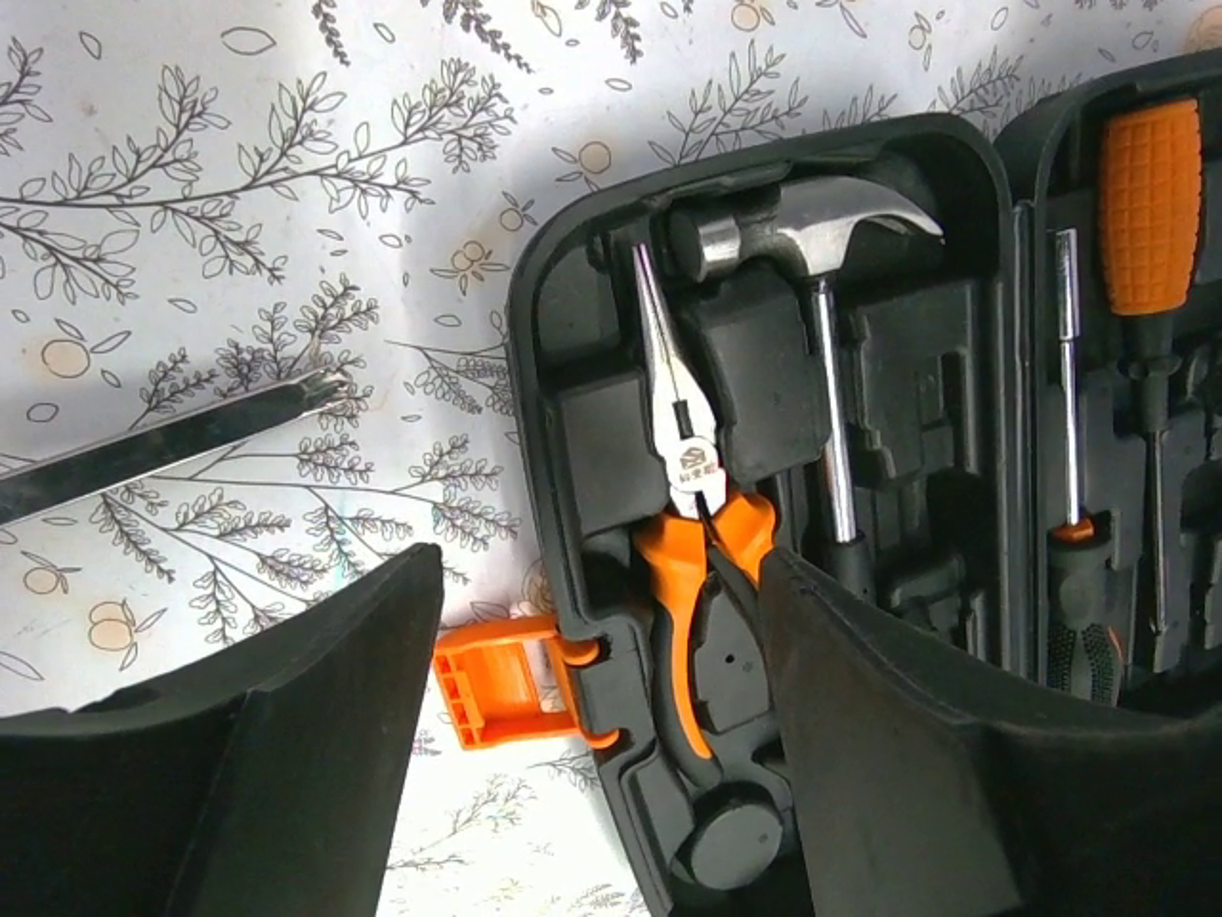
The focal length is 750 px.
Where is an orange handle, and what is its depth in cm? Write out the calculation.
Position in the image: (1152, 144)
Endpoints: (1150, 107), (1150, 314)
Size in the image = 314 - 107 = 207 px
Physical size ≈ 6.1 cm
Depth = focal length · physical size / size in the image = 750 · 6.1 / 207 = 22.1 cm
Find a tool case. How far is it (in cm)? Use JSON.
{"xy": [951, 400], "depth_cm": 22.2}
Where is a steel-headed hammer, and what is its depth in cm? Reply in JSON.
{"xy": [799, 224], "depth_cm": 18.8}
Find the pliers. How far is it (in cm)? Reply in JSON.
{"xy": [711, 516], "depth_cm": 20.6}
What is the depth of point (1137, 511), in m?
0.262
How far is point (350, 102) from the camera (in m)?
0.171
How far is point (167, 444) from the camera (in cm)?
16.9
